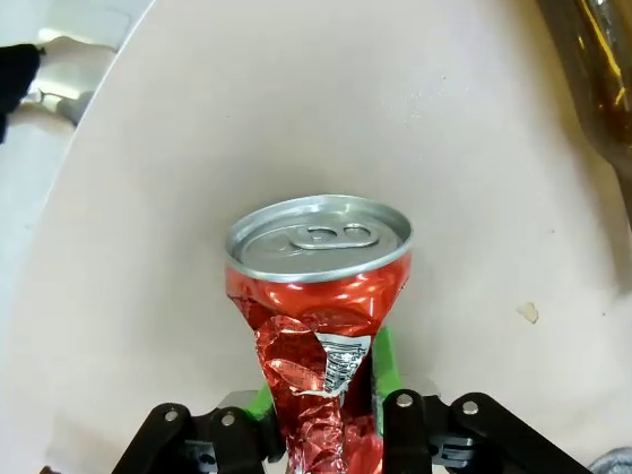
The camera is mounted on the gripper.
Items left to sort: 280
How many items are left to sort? 280 items
What's the camera's distance to the surface at <241, 217>? ~147 mm
Which has more distance from the camera: the surface at <371, 146> or the crushed red can seen at <322, 315>? the surface at <371, 146>
How far does the surface at <481, 62> lie from the point of view of this shot? ~127 mm
quick check: the surface at <422, 169> or the surface at <366, 328> closer to cam? the surface at <366, 328>
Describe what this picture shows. A black gripper with green pads holds a crushed red drink can over a pale surface, with part of a brown glass bottle at the upper right.
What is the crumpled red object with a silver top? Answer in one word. Can
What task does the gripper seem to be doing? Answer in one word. Grasping
